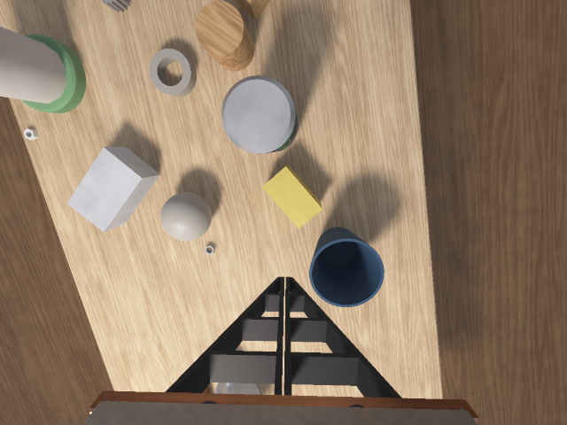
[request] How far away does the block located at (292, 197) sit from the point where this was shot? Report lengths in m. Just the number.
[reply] 0.343
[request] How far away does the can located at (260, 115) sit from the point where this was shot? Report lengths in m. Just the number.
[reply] 0.249
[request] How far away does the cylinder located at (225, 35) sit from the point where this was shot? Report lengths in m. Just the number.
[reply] 0.291
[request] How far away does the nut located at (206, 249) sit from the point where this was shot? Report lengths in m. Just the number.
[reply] 0.408
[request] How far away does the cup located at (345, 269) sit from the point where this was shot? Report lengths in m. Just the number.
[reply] 0.384
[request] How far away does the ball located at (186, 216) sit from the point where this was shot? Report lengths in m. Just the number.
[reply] 0.341
